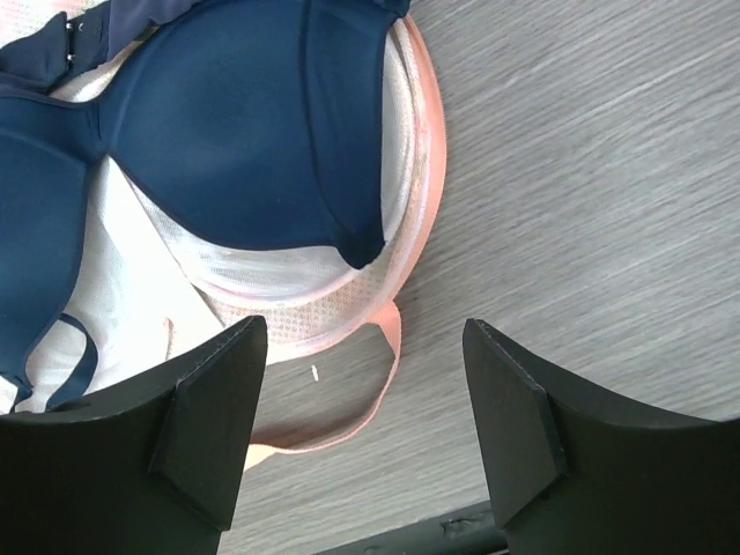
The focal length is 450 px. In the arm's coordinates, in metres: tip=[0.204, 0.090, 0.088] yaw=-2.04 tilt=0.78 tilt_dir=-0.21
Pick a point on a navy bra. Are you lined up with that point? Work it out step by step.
Navy bra: pixel (243, 116)
Going straight down, the gripper lands at: (397, 300)
Error right in the picture: about -0.059 m
Error up in the picture: about 0.077 m
Picture right, in the arm's axes = (cos(yaw), sin(yaw)) = (cos(-2.04), sin(-2.04)) = (-0.452, -0.892)
Picture up, in the arm's axes = (-sin(yaw), cos(yaw)) = (0.892, -0.452)
Move = error right * picture right + error up * picture up = -0.059 * (-0.452, -0.892) + 0.077 * (0.892, -0.452) = (0.095, 0.018) m
New position = tip + move = (0.204, 0.090) + (0.095, 0.018) = (0.299, 0.108) m
Distance to move = sqrt(0.095^2 + 0.018^2) = 0.097 m
Lined up (within 0.02 m)? 0.097 >= 0.02, so no
